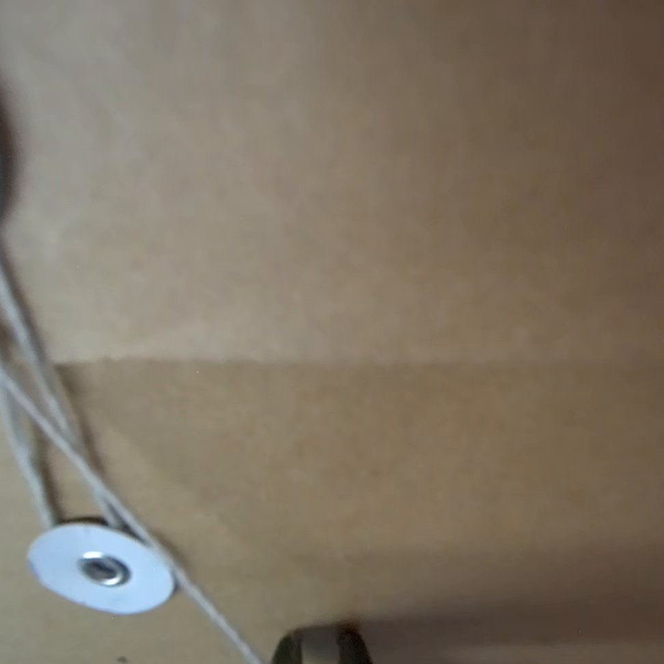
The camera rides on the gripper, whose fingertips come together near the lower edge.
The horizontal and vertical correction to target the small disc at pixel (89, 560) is 4.1 cm left and 2.8 cm up.
